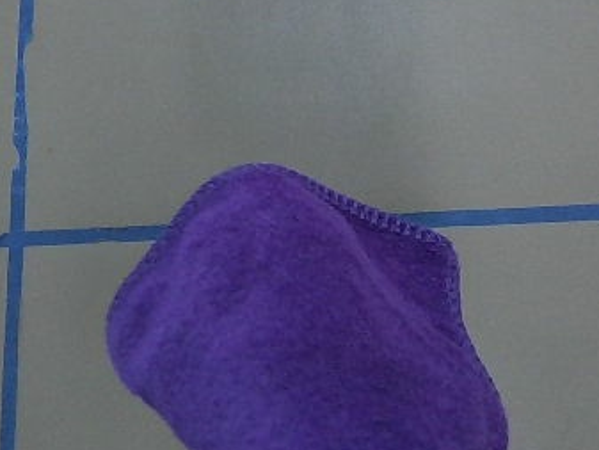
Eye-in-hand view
1. How far into the scene is point (139, 2), counting from the camera?
0.545m
2. Can you tell how far point (130, 189) is from the camera?
0.532m
3. How far apart, point to point, are point (247, 34) and point (486, 29)?
0.156m
4. Please report the distance between the lens and point (93, 264).
0.529m
5. If I'm looking through this camera, how far away is point (66, 228)?
0.534m
6. i need the depth for point (237, 107)
0.532m
